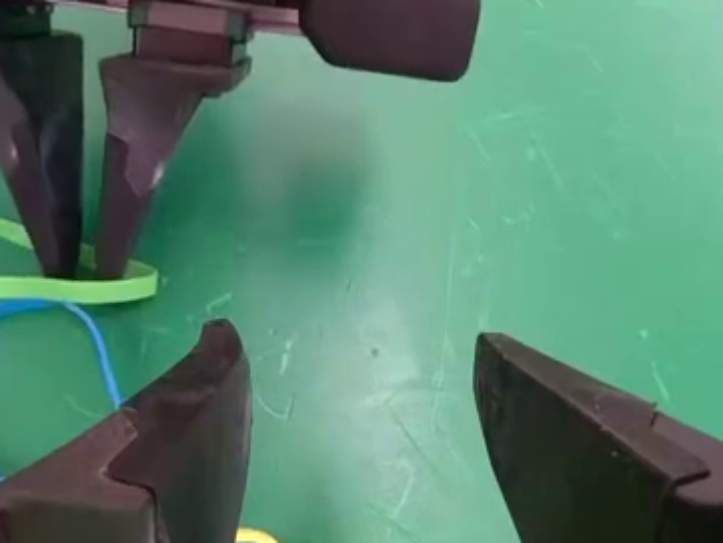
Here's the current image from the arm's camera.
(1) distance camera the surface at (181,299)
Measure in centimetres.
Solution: 19.4 centimetres
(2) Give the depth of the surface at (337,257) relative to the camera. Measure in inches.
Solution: 8.2 inches
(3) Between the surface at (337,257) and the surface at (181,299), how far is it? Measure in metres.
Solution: 0.051 metres
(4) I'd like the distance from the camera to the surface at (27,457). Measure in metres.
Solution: 0.170 metres
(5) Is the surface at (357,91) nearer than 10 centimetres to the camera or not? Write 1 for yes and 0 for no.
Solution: 0
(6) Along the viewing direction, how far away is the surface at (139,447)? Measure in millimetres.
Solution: 64 millimetres
